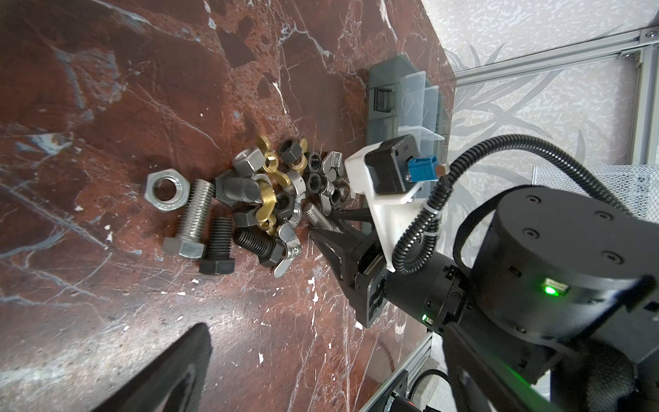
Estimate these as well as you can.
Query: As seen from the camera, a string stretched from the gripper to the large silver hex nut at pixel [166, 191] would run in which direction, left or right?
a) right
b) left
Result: b) left
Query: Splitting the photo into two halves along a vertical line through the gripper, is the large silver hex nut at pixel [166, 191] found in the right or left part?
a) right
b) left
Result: b) left
